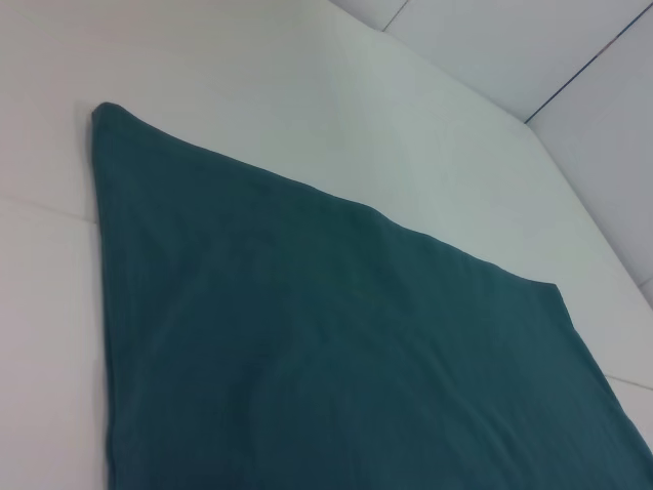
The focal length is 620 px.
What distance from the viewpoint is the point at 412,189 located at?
0.64 meters

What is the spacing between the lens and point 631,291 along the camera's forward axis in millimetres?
901

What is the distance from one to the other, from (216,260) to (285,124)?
214 millimetres

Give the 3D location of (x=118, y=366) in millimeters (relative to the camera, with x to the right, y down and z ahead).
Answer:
(-96, 56, 287)

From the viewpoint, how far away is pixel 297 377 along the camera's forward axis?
353 millimetres

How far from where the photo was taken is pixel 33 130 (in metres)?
0.35

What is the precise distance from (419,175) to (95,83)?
0.37 metres

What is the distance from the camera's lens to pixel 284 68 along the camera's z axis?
633 millimetres

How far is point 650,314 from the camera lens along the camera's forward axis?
0.89 m

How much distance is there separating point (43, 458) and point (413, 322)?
0.953 feet

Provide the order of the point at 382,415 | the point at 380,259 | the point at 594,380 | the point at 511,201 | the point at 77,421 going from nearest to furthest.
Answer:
the point at 77,421 < the point at 382,415 < the point at 380,259 < the point at 594,380 < the point at 511,201

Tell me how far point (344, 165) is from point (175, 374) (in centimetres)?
31.9

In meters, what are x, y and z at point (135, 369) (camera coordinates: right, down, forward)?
(-0.089, 0.058, 0.291)

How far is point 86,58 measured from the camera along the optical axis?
428 mm

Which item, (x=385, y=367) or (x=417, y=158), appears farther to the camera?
(x=417, y=158)

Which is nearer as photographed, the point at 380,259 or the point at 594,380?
the point at 380,259

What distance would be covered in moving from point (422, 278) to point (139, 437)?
30.8 centimetres

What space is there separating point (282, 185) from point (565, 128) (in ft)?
2.59

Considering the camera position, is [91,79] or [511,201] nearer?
[91,79]

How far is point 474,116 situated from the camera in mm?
981

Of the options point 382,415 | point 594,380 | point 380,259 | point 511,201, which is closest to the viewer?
point 382,415

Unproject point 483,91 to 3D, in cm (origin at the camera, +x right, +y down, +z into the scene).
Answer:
(27.0, -26.5, 108.9)

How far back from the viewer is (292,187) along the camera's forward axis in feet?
1.61
